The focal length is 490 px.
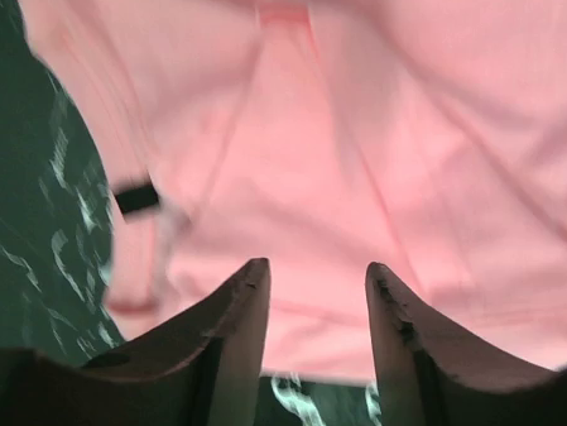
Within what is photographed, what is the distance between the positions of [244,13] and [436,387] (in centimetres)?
17.1

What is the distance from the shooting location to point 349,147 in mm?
209

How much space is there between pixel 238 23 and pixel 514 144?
4.81 inches

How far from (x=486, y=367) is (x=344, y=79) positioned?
0.494 ft

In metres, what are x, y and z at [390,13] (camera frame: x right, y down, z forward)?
(0.041, -0.077, 0.185)

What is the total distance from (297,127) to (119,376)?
156mm

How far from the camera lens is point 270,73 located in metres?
0.202

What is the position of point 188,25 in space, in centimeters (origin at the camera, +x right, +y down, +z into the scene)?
(-3.7, -7.5, 19.9)

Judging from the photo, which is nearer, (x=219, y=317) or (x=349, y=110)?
(x=219, y=317)

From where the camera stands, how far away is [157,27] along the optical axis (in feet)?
0.659

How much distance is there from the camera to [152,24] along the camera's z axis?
201 mm

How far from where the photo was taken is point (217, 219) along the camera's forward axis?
238 millimetres

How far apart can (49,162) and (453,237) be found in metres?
0.195

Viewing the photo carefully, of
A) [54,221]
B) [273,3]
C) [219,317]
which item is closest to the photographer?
[219,317]

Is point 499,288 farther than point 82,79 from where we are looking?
No

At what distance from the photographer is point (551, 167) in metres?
0.195

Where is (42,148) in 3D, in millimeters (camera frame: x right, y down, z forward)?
(-116, -31, 247)

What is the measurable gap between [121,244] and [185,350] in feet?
0.630

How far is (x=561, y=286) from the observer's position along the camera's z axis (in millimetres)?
195

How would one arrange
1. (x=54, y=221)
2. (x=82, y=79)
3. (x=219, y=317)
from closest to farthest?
1. (x=219, y=317)
2. (x=82, y=79)
3. (x=54, y=221)

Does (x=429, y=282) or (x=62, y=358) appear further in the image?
(x=62, y=358)

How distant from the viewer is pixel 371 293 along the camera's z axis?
0.133m

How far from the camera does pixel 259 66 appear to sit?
7.94 inches
